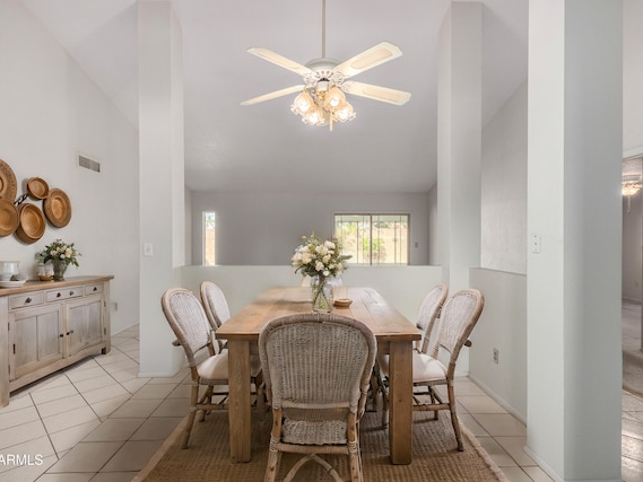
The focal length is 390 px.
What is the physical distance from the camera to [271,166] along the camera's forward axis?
280 inches

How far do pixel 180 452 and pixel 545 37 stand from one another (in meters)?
3.02

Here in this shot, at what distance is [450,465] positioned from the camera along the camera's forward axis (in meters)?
2.03

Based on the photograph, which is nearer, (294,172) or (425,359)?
(425,359)

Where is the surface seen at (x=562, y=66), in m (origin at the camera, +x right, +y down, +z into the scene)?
(1.19, -0.87, 1.90)

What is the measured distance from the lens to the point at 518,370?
2.63 meters

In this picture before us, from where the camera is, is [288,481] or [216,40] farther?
[216,40]

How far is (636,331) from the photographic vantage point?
5.23m

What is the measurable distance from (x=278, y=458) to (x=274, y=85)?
437 centimetres

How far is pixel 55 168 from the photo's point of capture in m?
4.10

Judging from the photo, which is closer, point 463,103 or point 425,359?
point 425,359

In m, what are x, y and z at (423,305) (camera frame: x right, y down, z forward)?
(0.74, 0.47, 2.82)

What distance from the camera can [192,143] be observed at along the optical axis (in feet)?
20.7

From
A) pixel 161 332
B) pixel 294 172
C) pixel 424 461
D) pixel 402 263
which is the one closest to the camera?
pixel 424 461

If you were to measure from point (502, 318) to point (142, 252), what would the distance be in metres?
3.12

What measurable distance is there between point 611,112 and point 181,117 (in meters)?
3.51

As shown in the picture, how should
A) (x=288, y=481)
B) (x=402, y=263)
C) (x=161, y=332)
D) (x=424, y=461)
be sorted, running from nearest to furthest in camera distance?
(x=288, y=481), (x=424, y=461), (x=161, y=332), (x=402, y=263)

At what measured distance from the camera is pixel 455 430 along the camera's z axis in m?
2.21

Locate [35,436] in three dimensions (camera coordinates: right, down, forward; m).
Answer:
(-1.78, 1.22, 2.41)

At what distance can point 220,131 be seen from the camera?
19.5ft

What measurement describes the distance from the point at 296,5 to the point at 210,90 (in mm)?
1796

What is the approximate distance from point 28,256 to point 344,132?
14.2 ft

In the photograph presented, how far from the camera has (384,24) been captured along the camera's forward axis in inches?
156
